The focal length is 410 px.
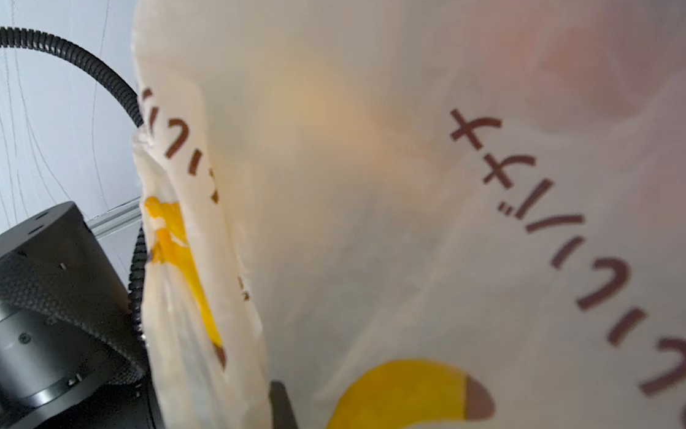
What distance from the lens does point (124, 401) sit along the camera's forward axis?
0.168 meters

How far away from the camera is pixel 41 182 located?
646 mm

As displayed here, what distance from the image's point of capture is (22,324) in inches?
5.53

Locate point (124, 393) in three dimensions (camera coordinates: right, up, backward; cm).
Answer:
(-9.3, -7.2, -16.9)

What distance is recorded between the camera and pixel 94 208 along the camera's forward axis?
0.787 meters

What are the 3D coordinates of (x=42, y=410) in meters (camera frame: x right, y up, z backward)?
(-0.117, -0.072, -0.149)

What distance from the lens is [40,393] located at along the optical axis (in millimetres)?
149

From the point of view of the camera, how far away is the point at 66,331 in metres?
0.148

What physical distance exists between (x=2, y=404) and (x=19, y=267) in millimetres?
54

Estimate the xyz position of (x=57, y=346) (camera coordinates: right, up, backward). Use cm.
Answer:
(-11.1, -4.9, -14.8)

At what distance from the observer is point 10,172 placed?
588 millimetres

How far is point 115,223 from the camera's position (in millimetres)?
834

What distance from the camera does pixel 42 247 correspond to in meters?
0.140

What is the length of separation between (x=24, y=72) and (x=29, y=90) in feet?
0.102
